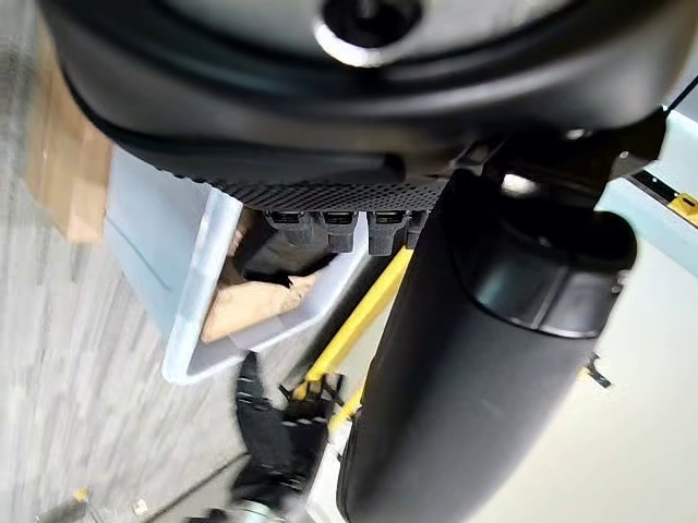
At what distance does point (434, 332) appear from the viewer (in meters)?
0.063

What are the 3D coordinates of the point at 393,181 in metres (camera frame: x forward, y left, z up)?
(0.063, -0.005, 0.018)

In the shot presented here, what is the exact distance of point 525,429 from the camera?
0.068m

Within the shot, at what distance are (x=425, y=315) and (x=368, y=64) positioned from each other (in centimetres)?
4.3

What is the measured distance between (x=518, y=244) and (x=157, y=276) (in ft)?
1.814

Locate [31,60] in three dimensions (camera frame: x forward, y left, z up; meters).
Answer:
(0.473, 0.501, 0.324)

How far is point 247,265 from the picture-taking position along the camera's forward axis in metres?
0.465

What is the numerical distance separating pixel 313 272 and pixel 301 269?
44 millimetres

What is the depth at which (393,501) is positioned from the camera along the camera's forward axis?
0.286ft

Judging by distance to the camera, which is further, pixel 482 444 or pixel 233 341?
pixel 233 341

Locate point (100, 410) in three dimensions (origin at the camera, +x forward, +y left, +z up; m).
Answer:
(1.111, 0.898, -0.448)

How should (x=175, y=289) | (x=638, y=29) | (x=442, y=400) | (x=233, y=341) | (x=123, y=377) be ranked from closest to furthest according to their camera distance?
(x=638, y=29), (x=442, y=400), (x=175, y=289), (x=233, y=341), (x=123, y=377)

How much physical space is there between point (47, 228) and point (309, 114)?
85.8cm

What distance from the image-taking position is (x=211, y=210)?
36.7 cm

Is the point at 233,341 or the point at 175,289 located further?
the point at 233,341

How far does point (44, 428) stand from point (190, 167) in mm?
1388

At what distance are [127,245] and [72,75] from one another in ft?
1.958

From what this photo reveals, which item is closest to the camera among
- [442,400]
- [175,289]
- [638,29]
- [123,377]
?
[638,29]

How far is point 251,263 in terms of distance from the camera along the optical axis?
46.3 centimetres

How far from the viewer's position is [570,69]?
0.040m

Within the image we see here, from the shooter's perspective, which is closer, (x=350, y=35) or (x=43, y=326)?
(x=350, y=35)

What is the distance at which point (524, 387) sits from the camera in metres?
0.061

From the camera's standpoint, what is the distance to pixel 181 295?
44.7 centimetres
